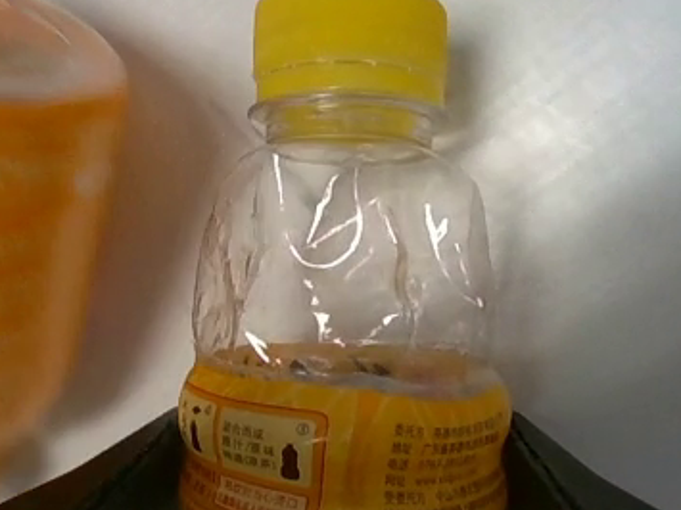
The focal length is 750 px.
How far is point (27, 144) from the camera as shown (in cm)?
12.6

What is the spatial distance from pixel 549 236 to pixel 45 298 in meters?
0.094

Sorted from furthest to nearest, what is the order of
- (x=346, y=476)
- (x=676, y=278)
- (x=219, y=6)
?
(x=219, y=6) → (x=676, y=278) → (x=346, y=476)

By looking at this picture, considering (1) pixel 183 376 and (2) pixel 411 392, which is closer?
(2) pixel 411 392

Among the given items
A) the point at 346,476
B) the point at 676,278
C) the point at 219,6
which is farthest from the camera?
the point at 219,6

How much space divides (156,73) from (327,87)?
0.066m

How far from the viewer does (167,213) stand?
0.170 m

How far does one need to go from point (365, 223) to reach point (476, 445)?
0.038 m

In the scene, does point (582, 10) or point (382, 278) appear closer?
point (382, 278)

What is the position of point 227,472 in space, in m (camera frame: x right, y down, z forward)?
(-0.016, 0.032, 0.107)

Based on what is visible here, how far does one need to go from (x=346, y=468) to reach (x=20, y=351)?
71mm

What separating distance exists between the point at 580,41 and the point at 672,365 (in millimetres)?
62

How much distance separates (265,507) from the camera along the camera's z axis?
0.103m

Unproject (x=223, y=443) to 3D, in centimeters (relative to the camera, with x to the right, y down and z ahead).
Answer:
(-1.7, 2.7, 10.8)

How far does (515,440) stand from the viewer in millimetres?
123

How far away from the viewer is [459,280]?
0.125m

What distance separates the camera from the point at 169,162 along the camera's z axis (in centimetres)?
16.8

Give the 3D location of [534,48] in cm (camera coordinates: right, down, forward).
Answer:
(3.6, -3.8, 14.1)

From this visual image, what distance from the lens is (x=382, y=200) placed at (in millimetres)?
119

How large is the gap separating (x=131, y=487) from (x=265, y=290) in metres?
0.035

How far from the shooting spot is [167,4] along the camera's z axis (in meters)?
0.166

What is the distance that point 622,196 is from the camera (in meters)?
0.137

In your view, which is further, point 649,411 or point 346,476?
point 649,411
